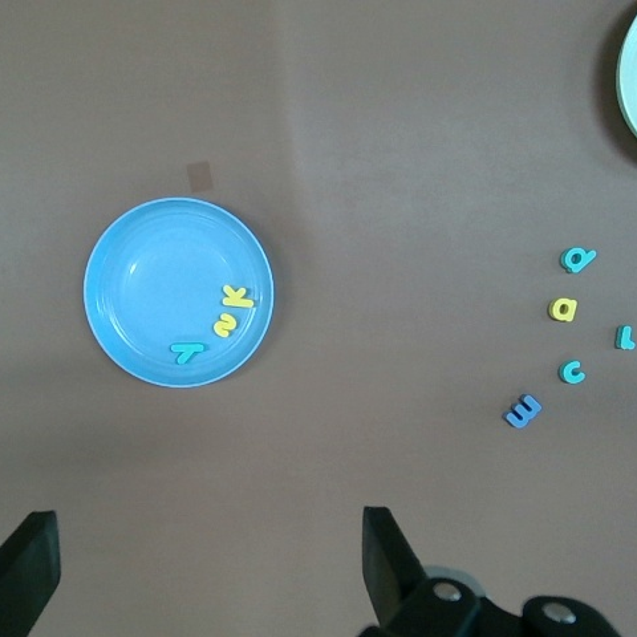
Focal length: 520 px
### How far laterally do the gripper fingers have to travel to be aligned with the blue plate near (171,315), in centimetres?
left: 7.0cm

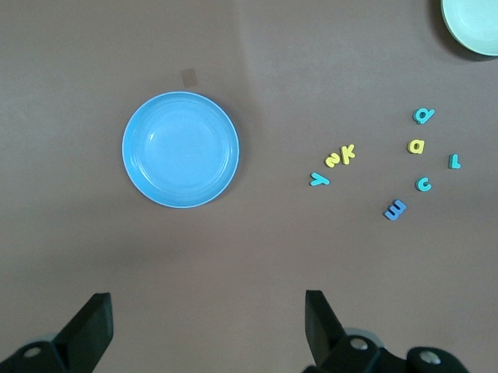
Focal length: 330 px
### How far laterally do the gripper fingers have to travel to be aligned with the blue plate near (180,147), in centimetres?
left: 7.8cm

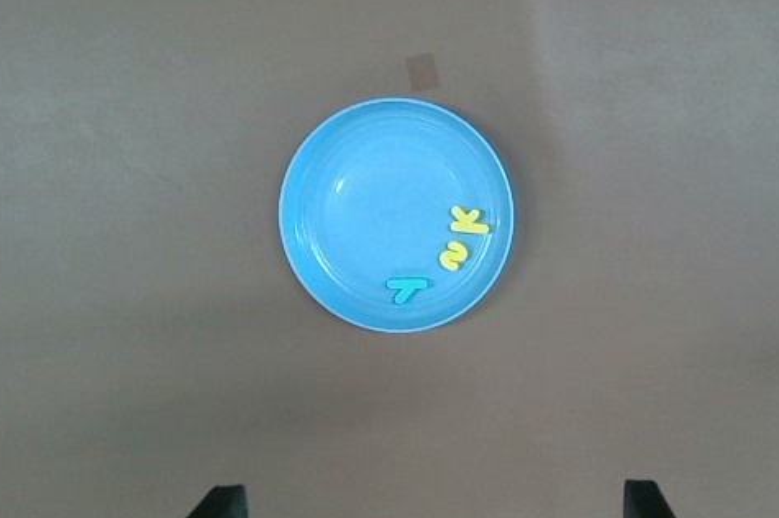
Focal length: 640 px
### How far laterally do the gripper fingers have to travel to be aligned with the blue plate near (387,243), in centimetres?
left: 7.0cm

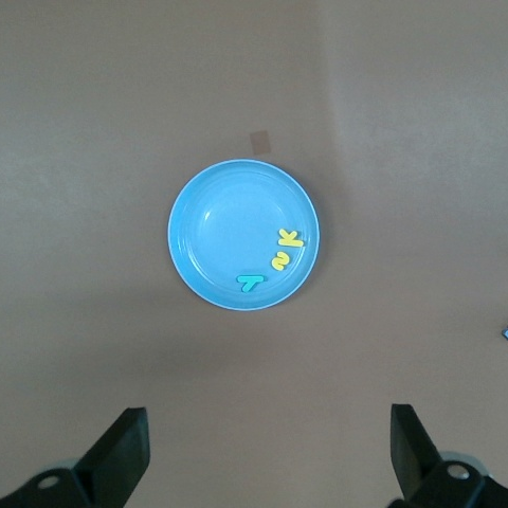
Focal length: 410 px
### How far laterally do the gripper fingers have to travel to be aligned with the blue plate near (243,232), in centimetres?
left: 6.3cm

